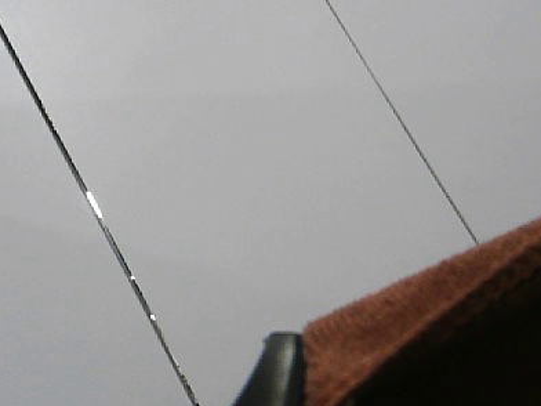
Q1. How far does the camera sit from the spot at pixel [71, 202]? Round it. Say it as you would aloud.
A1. sixty-nine centimetres

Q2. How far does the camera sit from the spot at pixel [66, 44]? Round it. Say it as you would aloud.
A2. seventy-three centimetres

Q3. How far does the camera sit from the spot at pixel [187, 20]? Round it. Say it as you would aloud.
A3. seventy-five centimetres

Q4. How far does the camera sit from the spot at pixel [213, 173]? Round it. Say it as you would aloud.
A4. seventy-one centimetres

